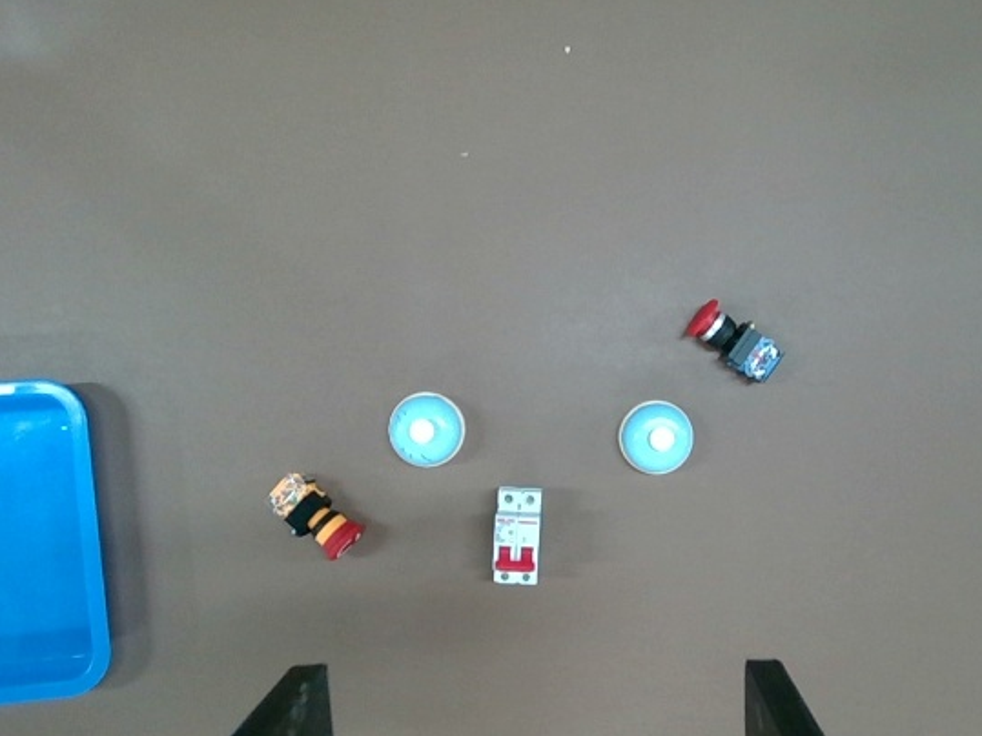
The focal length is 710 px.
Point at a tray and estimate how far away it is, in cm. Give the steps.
Position in the image: (51, 583)
Opposite edges: (53, 383), (53, 696)
Size in the image = 696 - 383 = 313 px
Actual size ≈ 25.8 cm
Distance = focal length * actual size / size in the image = 710 * 25.8 / 313 = 58.5 cm
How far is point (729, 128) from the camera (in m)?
0.62
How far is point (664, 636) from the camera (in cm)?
62.8
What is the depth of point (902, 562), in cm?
63.4
